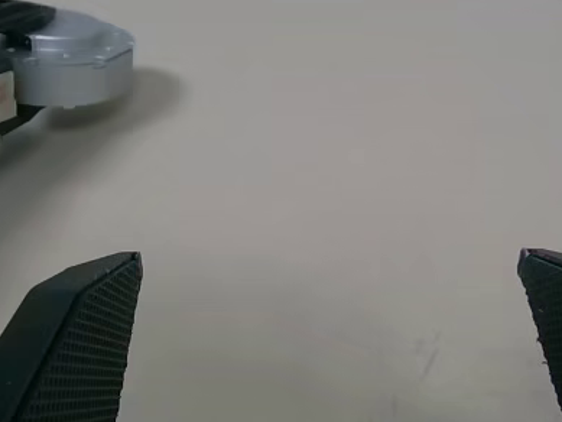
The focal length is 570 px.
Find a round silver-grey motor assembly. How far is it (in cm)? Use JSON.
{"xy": [77, 64], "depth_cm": 28.3}
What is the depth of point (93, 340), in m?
0.079
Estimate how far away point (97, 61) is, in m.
0.288
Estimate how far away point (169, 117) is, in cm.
33.7
